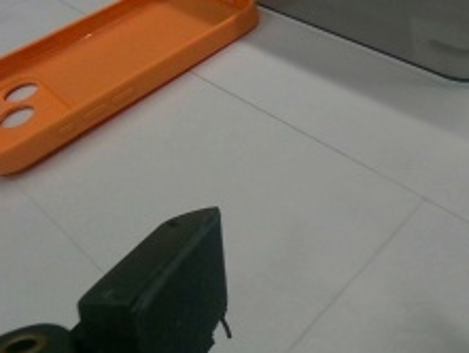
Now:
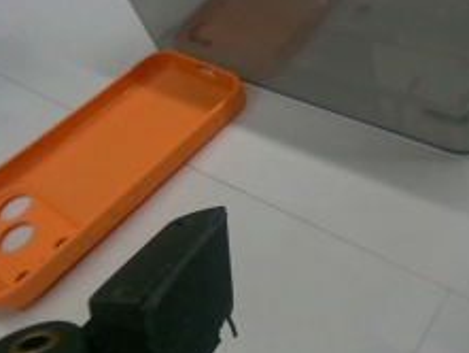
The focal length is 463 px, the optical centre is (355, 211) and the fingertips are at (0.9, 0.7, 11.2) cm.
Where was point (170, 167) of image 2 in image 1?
[174, 71]
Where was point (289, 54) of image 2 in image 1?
out of view
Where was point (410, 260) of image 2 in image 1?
[394, 170]
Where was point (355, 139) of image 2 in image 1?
[359, 62]
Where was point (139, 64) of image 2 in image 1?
out of view
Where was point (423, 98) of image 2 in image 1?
[431, 31]
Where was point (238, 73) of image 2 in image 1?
out of view
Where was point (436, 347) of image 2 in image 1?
[404, 248]
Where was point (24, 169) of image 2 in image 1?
[35, 61]
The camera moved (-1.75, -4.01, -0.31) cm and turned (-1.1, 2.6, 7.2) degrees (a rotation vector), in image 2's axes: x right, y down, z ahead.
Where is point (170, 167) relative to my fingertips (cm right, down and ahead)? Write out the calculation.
Match in image 1: (174, 71)
Lens distortion: small
With the camera's turn undone = (174, 71) rotated by (1.1, -2.6, -7.2) degrees = (131, 84)
Disparity in y = 84 − 167 = -83 px
Pixels from centre = 84 − 211 = -127 px
Depth = (focal length × move down − pixels from centre × move ahead) ÷ disparity = (463 × (-4.01) − (-127) × (-0.31)) ÷ (-83) = (-1856.63 − 39.37) ÷ (-83) = -1896 ÷ (-83) = 22.8 cm
Right of the camera = (x − centre x) × depth ÷ focal length = (170 − 355) × 22.8 ÷ 463 = -9.1 cm
Down from the camera = (y − centre y) × depth ÷ focal length = (167 − 211) × 22.8 ÷ 463 = -2.2 cm
From the fingertips = (right, down, depth) − fingertips = (-9.1, -2.2, 22.8) − (0.9, 0.7, 11.2) = (-10.0, -2.9, 11.6) cm
Would the fingertips close on that exact spot? no
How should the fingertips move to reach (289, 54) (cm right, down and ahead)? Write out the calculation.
Match in image 1: out of view, so can't triangulate
Estimated depth ≈ 21.6 cm
Right of the camera = (x − centre x) × depth ÷ focal length = (289 − 355) × 21.6 ÷ 463 = -3.1 cm
Down from the camera = (y − centre y) × depth ÷ focal length = (54 − 211) × 21.6 ÷ 463 = -7.3 cm
From the fingertips = (right, down, depth) − fingertips = (-3.1, -7.3, 21.6) − (0.9, 0.7, 11.2) = (-4.0, -8.0, 10.4) cm
Would the fingertips close on that exact spot? no
